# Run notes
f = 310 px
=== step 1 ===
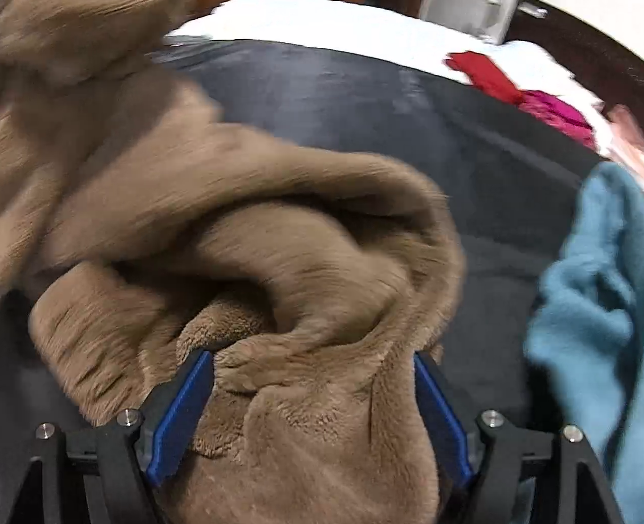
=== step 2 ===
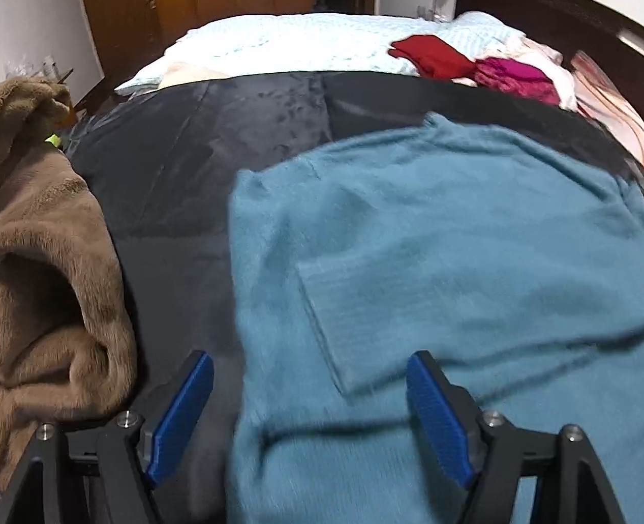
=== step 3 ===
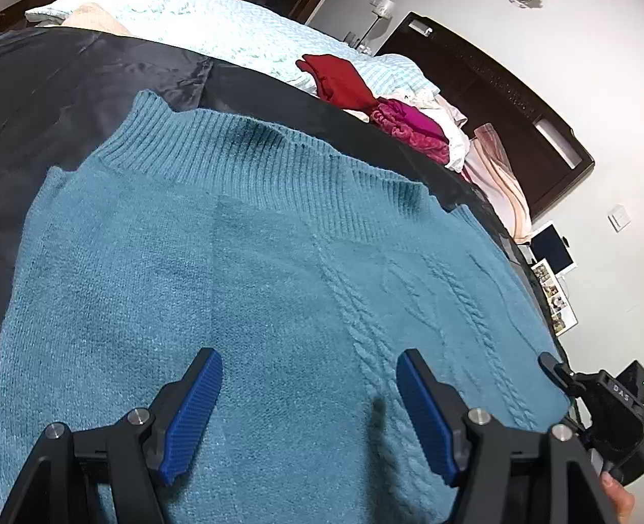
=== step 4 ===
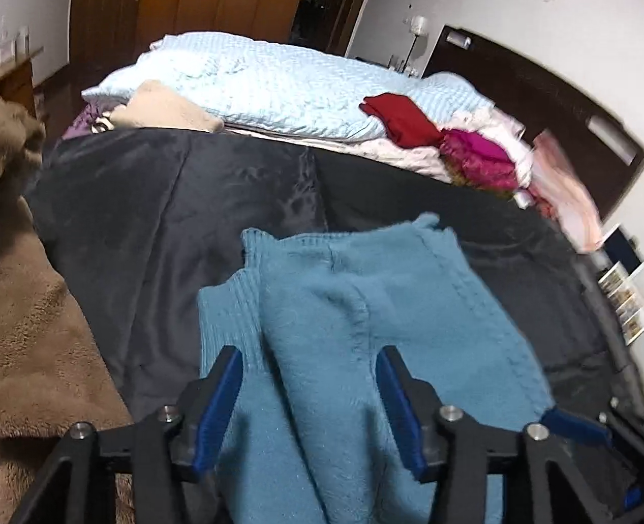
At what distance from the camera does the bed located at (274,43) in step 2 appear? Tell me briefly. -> 1030 mm.
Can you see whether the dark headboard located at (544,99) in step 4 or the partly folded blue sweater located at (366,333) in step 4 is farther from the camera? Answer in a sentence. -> The dark headboard, it's more distant.
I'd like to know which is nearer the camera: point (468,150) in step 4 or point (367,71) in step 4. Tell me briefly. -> Looks like point (468,150) in step 4.
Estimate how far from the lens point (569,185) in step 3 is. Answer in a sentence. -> I'd say 1087 mm.
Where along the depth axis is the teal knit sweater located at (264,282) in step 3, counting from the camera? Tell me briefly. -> 158 mm.
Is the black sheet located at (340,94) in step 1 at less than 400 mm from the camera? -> Yes.
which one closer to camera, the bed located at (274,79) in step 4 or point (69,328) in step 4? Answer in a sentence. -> Point (69,328) in step 4 is in front.
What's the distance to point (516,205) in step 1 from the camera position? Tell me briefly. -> Close to 216 mm.
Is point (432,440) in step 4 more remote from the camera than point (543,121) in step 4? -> No.
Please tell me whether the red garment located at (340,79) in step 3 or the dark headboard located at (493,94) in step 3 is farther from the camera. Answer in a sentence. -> I'd go with the dark headboard.
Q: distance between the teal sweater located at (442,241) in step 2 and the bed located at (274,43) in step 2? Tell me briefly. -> Around 1243 mm, point to point.
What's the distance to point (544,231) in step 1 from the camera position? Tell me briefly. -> 206 mm or so.
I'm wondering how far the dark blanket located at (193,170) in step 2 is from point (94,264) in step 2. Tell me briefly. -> Estimated: 151 mm.
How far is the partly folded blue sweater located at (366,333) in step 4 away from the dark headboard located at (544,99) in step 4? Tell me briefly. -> Just about 1861 mm.
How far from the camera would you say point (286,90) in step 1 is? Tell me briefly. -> Depth: 260 mm.
